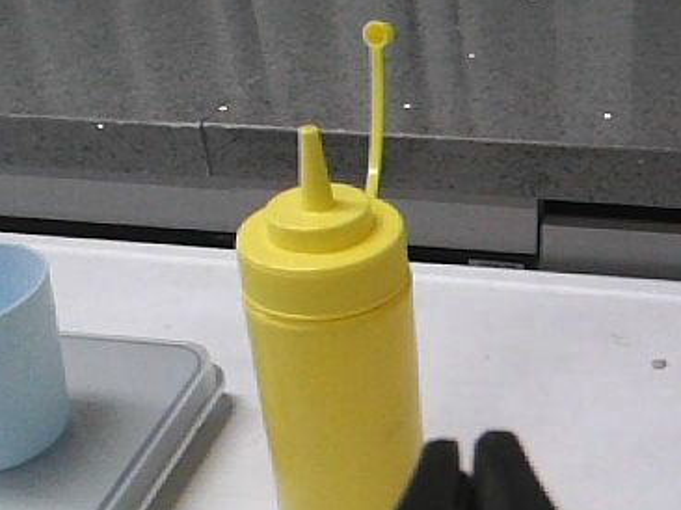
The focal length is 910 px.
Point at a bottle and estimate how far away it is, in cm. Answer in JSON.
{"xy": [322, 250], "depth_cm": 31.6}
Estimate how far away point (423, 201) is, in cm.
61.4
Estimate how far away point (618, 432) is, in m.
0.474
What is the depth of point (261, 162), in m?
0.608
